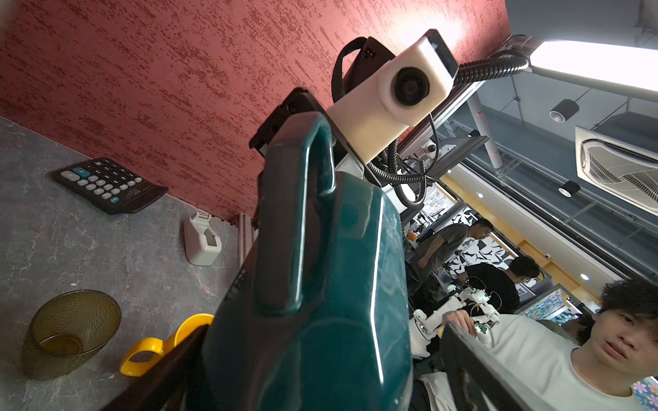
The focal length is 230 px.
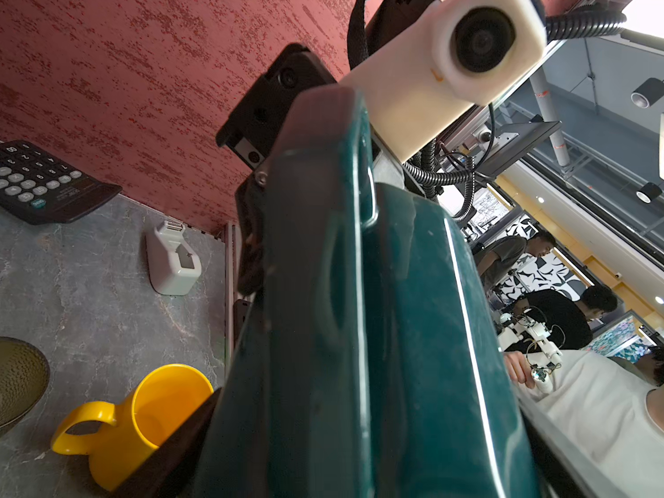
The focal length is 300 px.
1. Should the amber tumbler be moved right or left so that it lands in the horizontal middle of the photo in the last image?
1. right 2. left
1
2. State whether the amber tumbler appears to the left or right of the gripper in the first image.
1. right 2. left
2
